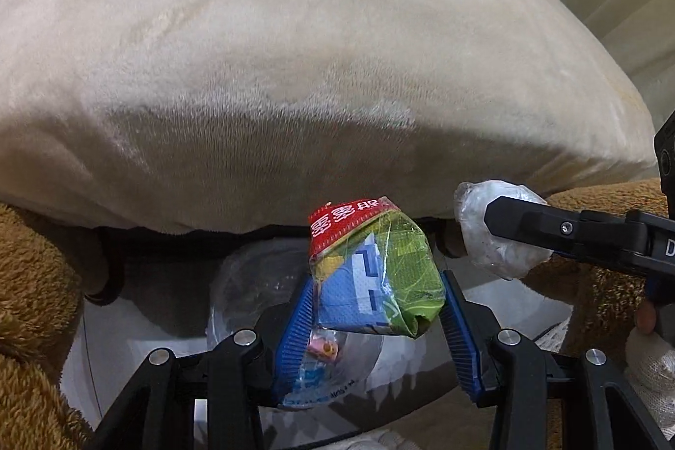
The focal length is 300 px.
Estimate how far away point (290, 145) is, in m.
0.158
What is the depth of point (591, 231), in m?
0.098
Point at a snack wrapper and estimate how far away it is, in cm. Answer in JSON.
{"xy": [376, 276], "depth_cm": 10.6}
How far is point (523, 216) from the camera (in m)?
0.124
